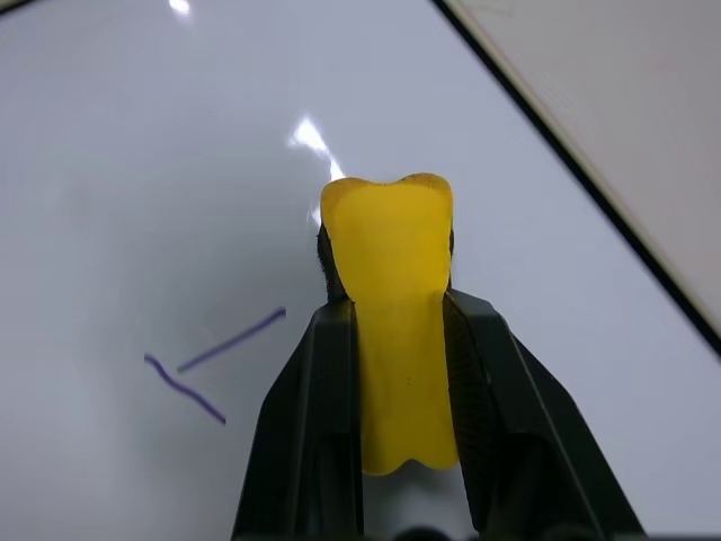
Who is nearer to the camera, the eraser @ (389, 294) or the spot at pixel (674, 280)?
eraser @ (389, 294)
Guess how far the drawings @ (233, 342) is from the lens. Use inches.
5.4
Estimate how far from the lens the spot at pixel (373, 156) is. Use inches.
5.9
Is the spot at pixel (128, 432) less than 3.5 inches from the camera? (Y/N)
N
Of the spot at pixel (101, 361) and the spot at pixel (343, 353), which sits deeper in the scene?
spot at pixel (101, 361)
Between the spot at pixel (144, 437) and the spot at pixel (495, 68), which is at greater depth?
spot at pixel (495, 68)
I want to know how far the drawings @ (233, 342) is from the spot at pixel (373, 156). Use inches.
3.0
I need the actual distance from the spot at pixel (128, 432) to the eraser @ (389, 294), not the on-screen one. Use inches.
3.6
